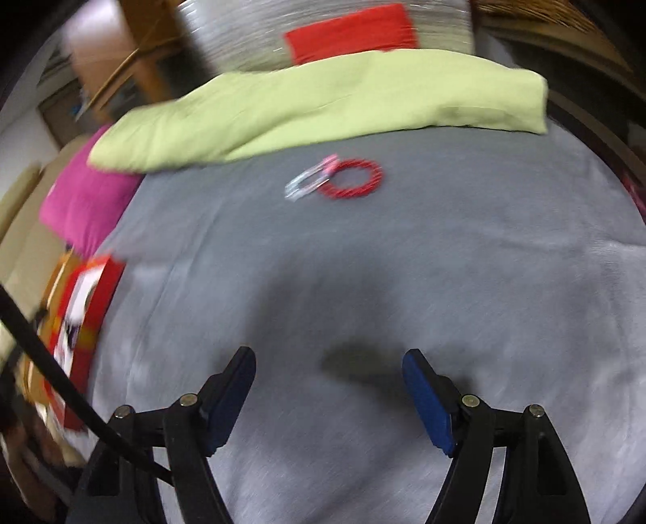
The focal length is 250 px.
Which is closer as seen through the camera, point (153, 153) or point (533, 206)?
point (533, 206)

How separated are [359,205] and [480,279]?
12.0cm

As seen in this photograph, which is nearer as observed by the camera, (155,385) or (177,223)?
(155,385)

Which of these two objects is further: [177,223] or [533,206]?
[177,223]

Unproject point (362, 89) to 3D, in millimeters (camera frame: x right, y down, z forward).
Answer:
(52, -283, 277)

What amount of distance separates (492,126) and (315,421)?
0.41 metres

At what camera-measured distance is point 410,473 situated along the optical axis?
0.315 feet

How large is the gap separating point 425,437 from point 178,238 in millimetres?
322

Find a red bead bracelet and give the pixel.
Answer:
(353, 179)

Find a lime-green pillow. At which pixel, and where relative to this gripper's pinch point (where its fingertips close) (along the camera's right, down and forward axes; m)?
[323,105], offset (-0.006, -0.291, 0.158)

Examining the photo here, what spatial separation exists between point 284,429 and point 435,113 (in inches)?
14.59

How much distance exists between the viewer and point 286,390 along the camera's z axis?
14.0 centimetres

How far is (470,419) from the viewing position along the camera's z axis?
6.1 cm

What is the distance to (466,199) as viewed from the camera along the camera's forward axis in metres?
0.19

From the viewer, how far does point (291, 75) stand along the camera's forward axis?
11.39 inches

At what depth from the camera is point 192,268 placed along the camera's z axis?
0.23m

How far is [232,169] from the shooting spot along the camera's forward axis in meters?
0.33

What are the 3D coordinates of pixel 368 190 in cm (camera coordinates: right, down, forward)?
(3.7, -8.5, 21.3)

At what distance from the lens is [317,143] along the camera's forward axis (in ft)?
1.01
